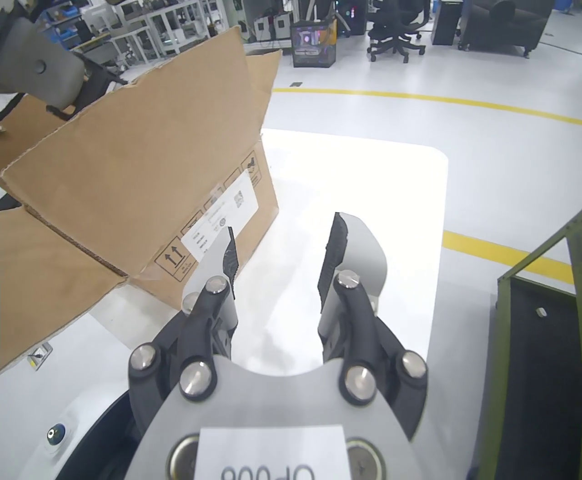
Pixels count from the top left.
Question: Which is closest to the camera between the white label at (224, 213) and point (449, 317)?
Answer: The white label at (224, 213) is closer to the camera.

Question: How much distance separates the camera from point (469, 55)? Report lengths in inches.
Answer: About 87 in from the camera.

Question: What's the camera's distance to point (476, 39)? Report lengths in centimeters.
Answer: I'd estimate 217 cm.

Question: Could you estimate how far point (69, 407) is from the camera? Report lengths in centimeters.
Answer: Somewhere near 51 cm.

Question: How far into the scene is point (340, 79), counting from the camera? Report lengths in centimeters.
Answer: Depth: 221 cm.

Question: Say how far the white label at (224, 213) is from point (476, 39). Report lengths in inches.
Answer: It's about 145 in.

